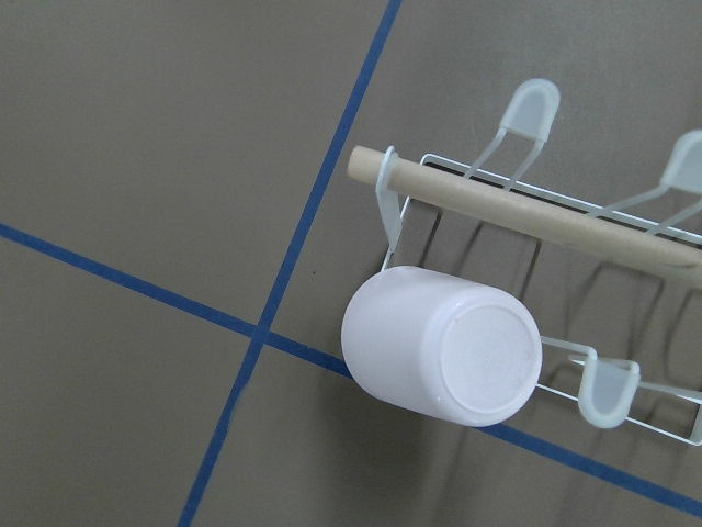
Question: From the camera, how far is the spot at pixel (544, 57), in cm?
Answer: 38 cm

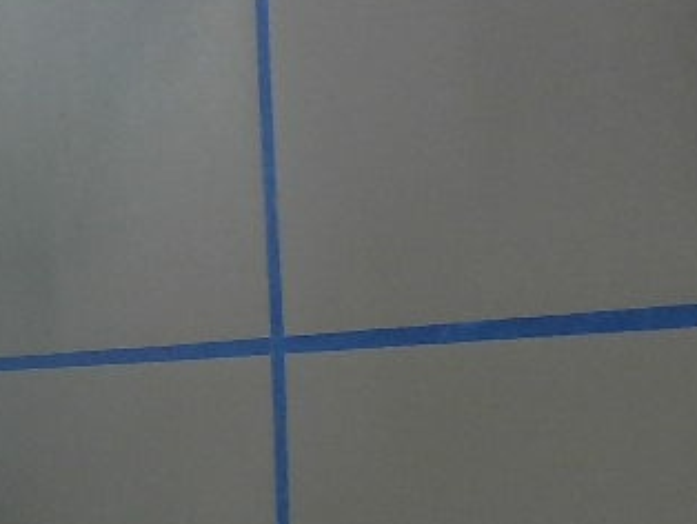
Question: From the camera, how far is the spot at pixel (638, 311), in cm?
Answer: 46 cm

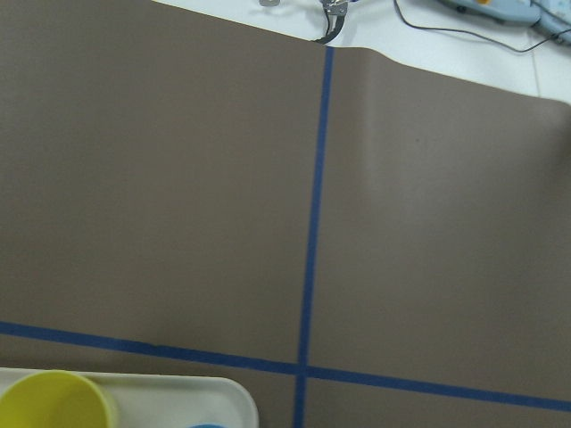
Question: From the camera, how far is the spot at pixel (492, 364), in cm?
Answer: 42 cm

